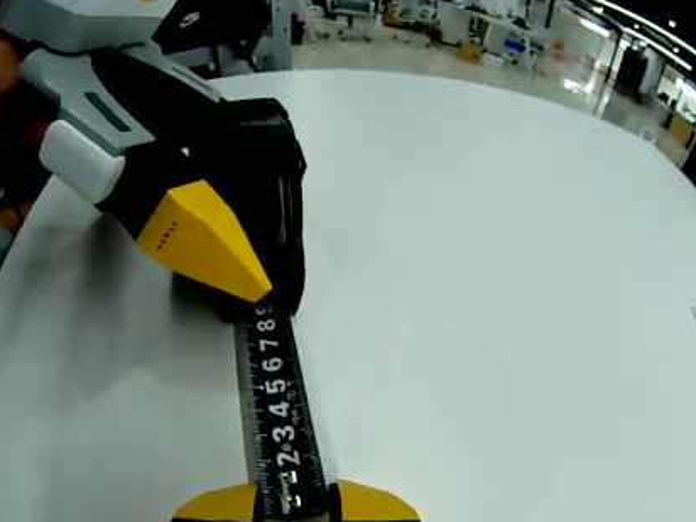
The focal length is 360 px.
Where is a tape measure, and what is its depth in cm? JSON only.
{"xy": [281, 435], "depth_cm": 11.6}
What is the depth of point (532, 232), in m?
0.203
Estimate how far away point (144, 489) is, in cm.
12.2
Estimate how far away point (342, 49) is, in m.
2.744
